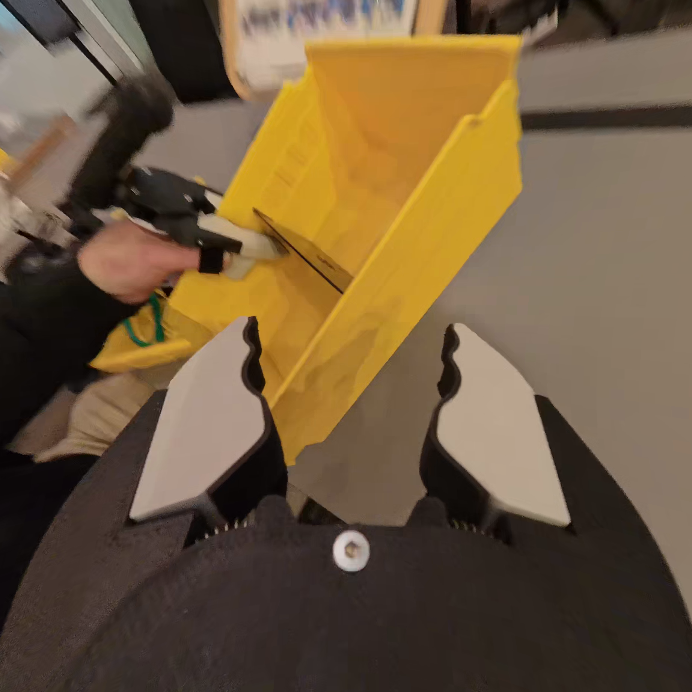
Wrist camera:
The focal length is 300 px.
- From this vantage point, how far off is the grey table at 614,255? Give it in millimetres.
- That's 322 mm.
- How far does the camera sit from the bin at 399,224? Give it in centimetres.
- 15.9 cm or so.
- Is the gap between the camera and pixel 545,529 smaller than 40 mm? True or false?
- False.
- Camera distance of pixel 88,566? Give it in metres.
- Estimated at 0.051 m.
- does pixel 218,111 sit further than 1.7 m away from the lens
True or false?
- False.
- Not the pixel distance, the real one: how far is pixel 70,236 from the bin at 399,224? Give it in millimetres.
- My estimate is 990 mm.
